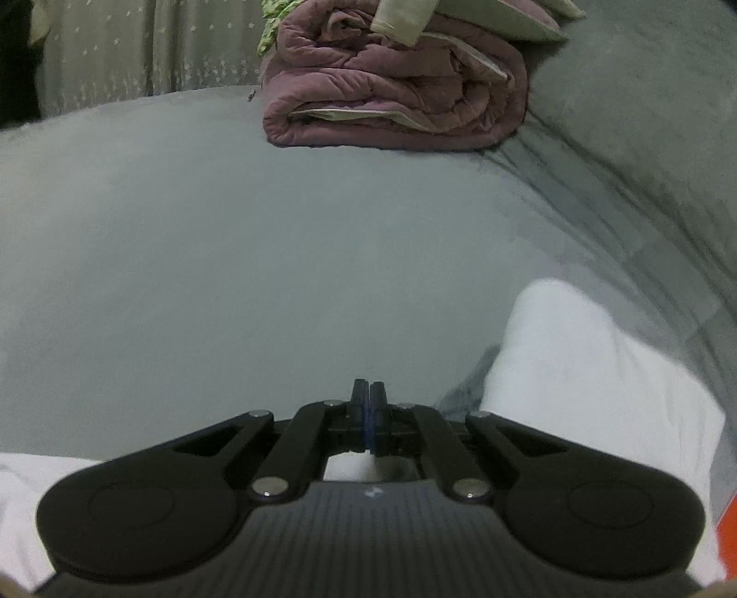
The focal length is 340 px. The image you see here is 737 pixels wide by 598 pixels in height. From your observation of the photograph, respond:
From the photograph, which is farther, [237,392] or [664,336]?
[664,336]

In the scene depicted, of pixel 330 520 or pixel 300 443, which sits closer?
pixel 330 520

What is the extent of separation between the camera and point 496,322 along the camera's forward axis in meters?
0.276

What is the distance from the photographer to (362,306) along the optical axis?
271mm

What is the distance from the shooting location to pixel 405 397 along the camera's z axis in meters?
0.217

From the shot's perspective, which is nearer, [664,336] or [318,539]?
[318,539]

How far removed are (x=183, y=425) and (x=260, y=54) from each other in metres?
0.624

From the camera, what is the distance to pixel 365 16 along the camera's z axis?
41.7 cm

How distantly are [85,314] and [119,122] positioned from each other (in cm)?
71.3

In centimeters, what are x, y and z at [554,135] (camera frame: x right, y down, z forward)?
(34.4, -31.9, 52.2)

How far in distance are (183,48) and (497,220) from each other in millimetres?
1943

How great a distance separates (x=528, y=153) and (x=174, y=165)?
2.024 ft

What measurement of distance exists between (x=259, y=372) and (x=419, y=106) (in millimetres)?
533

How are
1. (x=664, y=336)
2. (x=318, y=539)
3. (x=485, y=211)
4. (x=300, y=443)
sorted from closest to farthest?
(x=318, y=539), (x=300, y=443), (x=664, y=336), (x=485, y=211)

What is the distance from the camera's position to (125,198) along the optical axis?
1.107 ft

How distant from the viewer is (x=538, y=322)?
165 millimetres

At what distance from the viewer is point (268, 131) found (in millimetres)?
496

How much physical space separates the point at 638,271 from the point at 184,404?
1.692ft

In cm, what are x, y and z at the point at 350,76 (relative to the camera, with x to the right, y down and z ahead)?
(-3.5, -37.2, 46.9)

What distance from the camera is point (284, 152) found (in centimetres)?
48.3

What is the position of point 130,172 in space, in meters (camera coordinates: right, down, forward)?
(-0.361, -0.199, 0.391)

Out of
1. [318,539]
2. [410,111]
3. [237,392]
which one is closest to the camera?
[318,539]

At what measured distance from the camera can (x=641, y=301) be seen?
32.4 cm
